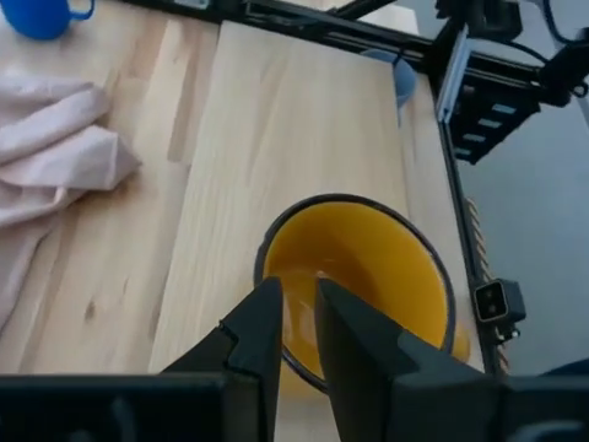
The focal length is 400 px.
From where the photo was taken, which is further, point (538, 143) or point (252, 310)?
point (538, 143)

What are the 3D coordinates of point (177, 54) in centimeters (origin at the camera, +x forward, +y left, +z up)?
(58.3, 17.6, 24.9)

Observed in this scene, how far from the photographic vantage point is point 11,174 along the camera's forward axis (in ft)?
1.290

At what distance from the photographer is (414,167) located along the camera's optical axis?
23.91 inches

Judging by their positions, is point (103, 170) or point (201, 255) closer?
point (201, 255)

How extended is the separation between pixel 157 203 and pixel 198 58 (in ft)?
0.853

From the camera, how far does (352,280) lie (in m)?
0.277

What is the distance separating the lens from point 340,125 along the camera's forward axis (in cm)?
40.0

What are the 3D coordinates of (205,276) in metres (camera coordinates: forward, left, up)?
(0.286, 0.065, -0.041)

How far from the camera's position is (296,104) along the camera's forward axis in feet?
1.300

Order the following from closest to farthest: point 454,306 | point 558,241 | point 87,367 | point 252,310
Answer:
point 252,310, point 454,306, point 87,367, point 558,241

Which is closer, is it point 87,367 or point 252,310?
point 252,310

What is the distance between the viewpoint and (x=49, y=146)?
421mm

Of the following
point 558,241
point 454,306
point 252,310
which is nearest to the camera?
point 252,310

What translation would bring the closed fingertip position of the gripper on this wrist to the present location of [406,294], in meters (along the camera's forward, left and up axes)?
(0.140, -0.067, -0.025)

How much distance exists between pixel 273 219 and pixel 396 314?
124mm

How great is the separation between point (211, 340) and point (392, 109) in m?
0.408

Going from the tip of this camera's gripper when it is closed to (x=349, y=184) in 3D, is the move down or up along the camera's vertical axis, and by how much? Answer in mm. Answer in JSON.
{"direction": "up", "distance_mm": 53}

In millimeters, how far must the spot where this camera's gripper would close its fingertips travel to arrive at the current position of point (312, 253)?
152

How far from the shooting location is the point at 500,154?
2.107 m

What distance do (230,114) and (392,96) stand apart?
0.187 meters

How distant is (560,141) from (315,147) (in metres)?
2.434

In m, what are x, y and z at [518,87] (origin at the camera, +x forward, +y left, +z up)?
(0.750, -0.403, 0.241)

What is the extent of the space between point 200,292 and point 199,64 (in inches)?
16.78

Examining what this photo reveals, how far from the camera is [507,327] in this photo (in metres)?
0.472

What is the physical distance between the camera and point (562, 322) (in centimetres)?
170.4

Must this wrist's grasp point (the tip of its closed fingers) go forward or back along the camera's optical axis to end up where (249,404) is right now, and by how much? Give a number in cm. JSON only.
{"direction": "back", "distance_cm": 6.4}
